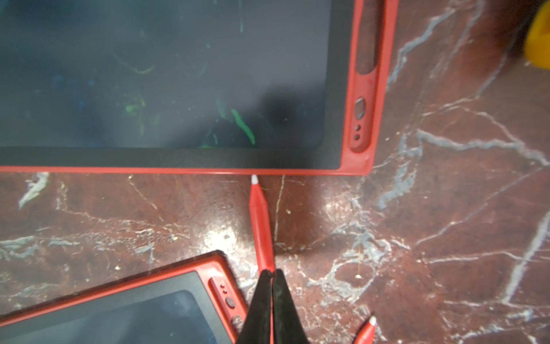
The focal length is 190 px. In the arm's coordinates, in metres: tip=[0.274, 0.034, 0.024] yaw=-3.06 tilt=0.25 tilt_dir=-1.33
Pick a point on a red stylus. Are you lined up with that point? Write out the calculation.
Red stylus: at (369, 328)
Where the gripper would land: (272, 259)
Offset right in the image ≈ 0.058 m
Offset up in the image ≈ -0.040 m
Image right, in the arm's axes = (cos(yaw), sin(yaw)) = (cos(-3.06), sin(-3.06)) = (-0.997, -0.082)
Image up, in the arm's axes = (-sin(yaw), cos(yaw)) = (0.082, -0.997)
Move = offset right · image right + offset up · image up = 0.058 · (-0.997, -0.082) + (-0.040) · (0.082, -0.997) = (-0.061, 0.035) m
Target = tip + move = (0.274, 0.034) + (-0.061, 0.035) = (0.213, 0.069) m
Distance to move = √((-0.061)² + 0.035²) = 0.070 m
Lined up (within 0.02 m)? 0.070 ≥ 0.02, so no
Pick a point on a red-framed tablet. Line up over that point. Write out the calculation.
Red-framed tablet: at (218, 86)
Where the gripper would land: (272, 259)
Offset right in the image ≈ -0.025 m
Offset up in the image ≈ 0.085 m
Image right, in the arm's axes = (cos(yaw), sin(yaw)) = (cos(-3.06), sin(-3.06)) = (-0.997, -0.082)
Image up, in the arm's axes = (-sin(yaw), cos(yaw)) = (0.082, -0.997)
Move = offset right · image right + offset up · image up = -0.025 · (-0.997, -0.082) + 0.085 · (0.082, -0.997) = (0.032, -0.083) m
Target = tip + move = (0.274, 0.034) + (0.032, -0.083) = (0.306, -0.049) m
Distance to move = √(0.032² + (-0.083)²) = 0.089 m
Lined up to begin with (within 0.02 m)? 0.089 ≥ 0.02, so no
